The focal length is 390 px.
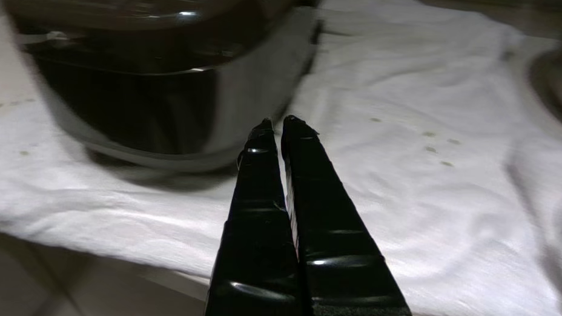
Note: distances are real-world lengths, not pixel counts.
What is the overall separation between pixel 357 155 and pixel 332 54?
201 millimetres

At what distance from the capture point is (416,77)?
54.0 centimetres

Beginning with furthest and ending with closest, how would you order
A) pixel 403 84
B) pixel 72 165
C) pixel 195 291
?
pixel 403 84 → pixel 72 165 → pixel 195 291

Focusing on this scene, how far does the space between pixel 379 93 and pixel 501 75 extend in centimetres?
18.3

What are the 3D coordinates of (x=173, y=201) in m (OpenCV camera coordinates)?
(-0.110, 0.044, 0.389)

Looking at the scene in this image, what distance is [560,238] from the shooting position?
35.2cm

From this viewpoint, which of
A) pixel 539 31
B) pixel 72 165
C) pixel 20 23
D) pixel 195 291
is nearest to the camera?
pixel 20 23

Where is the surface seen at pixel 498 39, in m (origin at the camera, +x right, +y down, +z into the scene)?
(0.298, -0.164, 0.551)

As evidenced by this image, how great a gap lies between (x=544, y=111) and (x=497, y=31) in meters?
0.127

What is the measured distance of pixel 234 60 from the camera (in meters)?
0.301

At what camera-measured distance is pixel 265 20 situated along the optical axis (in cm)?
32.1

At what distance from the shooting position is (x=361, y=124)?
0.470 m

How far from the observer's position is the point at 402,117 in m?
0.480

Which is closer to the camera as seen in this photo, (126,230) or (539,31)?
(126,230)

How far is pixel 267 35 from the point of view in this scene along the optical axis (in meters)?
0.326

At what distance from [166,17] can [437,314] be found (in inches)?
12.16

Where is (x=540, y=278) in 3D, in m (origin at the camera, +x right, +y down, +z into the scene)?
(0.213, 0.099, 0.336)

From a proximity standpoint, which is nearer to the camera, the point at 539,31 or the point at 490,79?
the point at 490,79

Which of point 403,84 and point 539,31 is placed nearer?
point 403,84

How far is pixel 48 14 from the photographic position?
279mm

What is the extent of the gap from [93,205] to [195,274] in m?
0.130

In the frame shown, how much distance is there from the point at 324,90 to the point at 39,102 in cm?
38.6

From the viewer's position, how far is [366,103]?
49.9 cm
